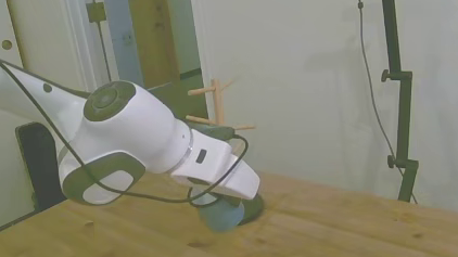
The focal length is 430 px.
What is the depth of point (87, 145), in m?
0.538
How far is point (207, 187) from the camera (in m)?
0.680
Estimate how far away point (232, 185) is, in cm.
60.5
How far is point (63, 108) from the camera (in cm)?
61.3
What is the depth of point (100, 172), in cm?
53.9
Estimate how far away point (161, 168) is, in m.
0.595
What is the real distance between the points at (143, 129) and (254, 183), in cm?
19.5
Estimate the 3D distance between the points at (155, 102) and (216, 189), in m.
0.191
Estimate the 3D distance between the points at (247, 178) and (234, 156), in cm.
3.9
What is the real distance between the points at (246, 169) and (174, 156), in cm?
11.0
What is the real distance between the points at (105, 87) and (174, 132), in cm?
10.8
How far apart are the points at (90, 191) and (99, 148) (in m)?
0.061
